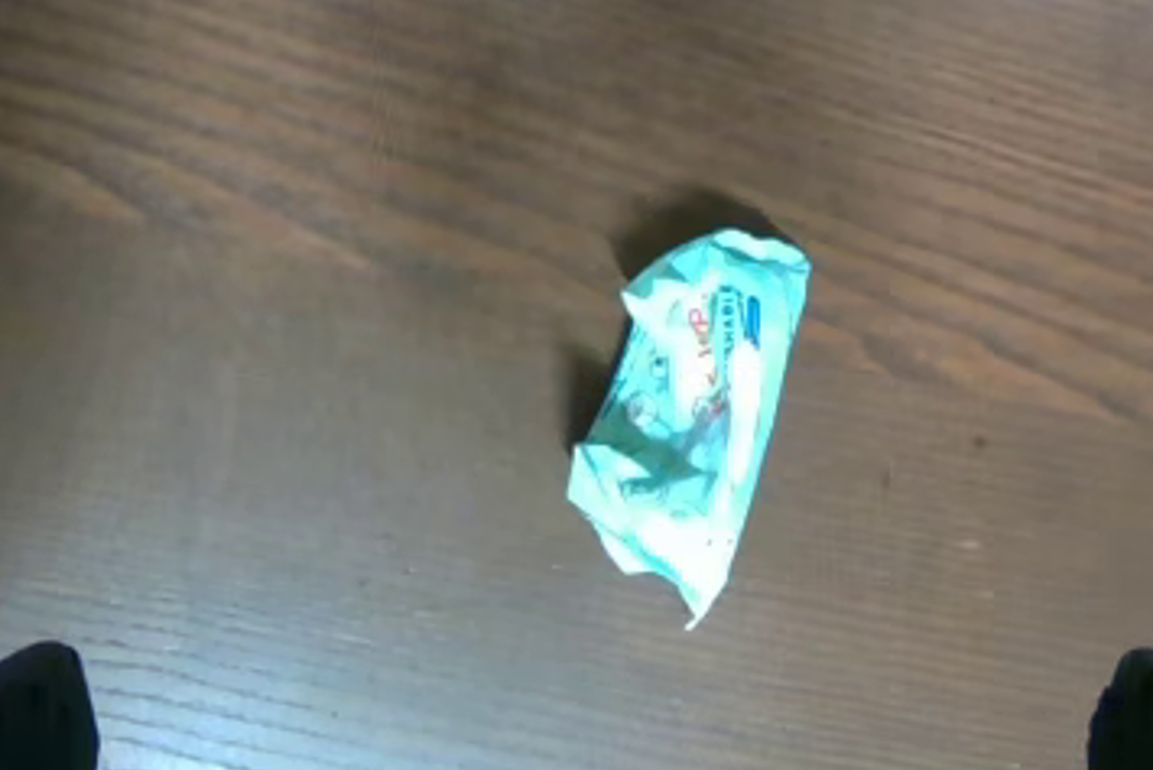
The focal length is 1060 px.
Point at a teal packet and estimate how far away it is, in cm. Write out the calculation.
Position in the image: (696, 414)
Edge pixels: (632, 573), (740, 233)
Size in the image = sqrt((740 - 632)^2 + (573 - 233)^2) = 357 px
True size ≈ 11.3 cm
Depth = focal length * true size / size in the image = 1060 * 11.3 / 357 = 33.6 cm
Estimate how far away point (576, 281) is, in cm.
35.7
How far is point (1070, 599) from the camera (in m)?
0.375
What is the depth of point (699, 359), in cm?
32.9
